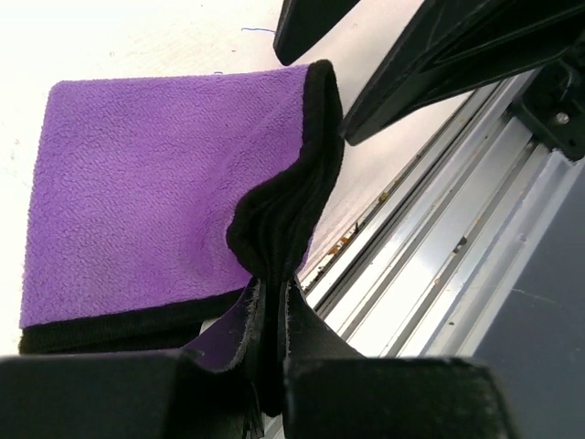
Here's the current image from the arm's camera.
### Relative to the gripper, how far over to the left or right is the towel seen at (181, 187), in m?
Roughly 0.049 m left for the towel seen at (181, 187).

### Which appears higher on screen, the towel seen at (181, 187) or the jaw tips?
The towel seen at (181, 187) is higher in the camera image.

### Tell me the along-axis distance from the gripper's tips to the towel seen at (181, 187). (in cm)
About 4.9 cm along the axis.

